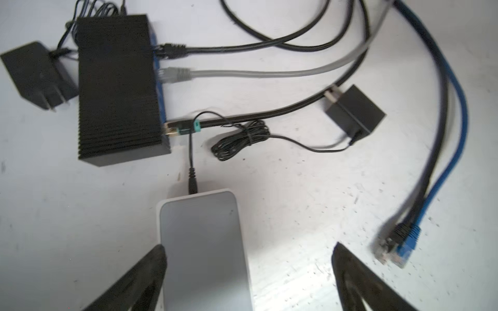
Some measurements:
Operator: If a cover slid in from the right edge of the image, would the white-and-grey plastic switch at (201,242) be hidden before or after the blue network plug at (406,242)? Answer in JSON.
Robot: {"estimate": "after"}
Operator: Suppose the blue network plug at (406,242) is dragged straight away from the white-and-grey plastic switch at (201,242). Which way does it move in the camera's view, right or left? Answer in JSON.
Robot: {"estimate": "right"}
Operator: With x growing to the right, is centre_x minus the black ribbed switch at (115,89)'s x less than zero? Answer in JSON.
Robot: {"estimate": "no"}
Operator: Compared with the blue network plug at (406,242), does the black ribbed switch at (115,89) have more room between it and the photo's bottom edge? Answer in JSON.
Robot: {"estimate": "yes"}
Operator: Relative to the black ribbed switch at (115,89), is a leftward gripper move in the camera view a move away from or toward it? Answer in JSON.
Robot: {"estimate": "toward"}
